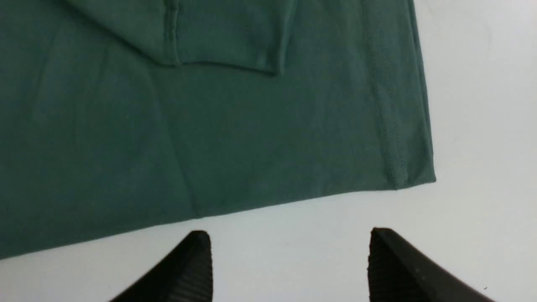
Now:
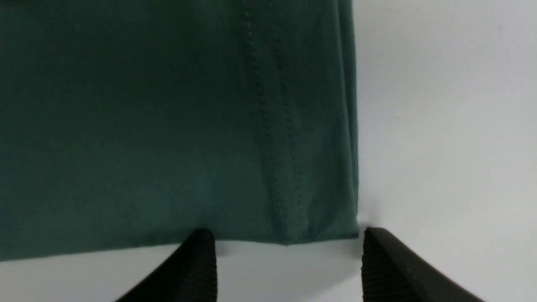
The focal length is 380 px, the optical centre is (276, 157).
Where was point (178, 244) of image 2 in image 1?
on the gripper
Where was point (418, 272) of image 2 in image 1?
on the gripper
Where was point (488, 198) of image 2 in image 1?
[428, 223]
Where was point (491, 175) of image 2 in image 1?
[428, 210]
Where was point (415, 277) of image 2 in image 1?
on the gripper
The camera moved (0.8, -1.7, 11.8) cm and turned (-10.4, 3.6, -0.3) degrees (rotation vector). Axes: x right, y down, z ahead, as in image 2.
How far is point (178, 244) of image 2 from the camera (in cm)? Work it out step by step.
Same point in image 1: it moves with the camera, so can't triangulate
Depth by eye ≈ 13.1 cm
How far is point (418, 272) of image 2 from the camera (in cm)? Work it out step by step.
Same point in image 1: it moves with the camera, so can't triangulate
Depth by eye ≈ 8.6 cm
